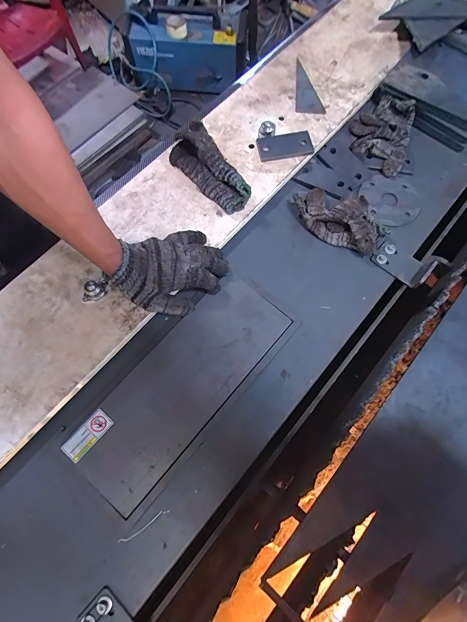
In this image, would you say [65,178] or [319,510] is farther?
[319,510]

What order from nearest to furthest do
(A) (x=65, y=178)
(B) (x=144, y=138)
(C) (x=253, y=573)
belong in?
1. (A) (x=65, y=178)
2. (C) (x=253, y=573)
3. (B) (x=144, y=138)

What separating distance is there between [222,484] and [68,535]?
0.211m

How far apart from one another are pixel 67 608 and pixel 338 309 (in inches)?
21.30

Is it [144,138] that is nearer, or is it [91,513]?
[91,513]

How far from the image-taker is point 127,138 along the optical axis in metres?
1.678

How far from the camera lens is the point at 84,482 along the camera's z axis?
440 mm

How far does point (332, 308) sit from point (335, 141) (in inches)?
13.32

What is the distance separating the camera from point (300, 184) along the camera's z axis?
23.65 inches

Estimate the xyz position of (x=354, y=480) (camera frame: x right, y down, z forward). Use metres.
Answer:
(0.160, 0.225, 0.430)

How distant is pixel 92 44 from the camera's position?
202.3 centimetres

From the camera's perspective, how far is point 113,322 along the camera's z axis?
0.498 metres

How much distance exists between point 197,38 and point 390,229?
174.4 centimetres

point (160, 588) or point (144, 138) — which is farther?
point (144, 138)

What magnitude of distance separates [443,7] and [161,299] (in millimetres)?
904

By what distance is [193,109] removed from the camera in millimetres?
1831

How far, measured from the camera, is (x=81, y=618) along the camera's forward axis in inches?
15.46

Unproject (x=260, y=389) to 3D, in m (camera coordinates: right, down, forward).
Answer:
(0.041, 0.117, 0.485)

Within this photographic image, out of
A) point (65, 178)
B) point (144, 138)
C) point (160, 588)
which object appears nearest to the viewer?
point (65, 178)

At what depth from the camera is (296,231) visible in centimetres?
57.1

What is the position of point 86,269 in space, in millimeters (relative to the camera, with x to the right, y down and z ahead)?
(-239, -68, 527)

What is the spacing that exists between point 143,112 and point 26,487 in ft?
6.232

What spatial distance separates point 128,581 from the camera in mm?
408
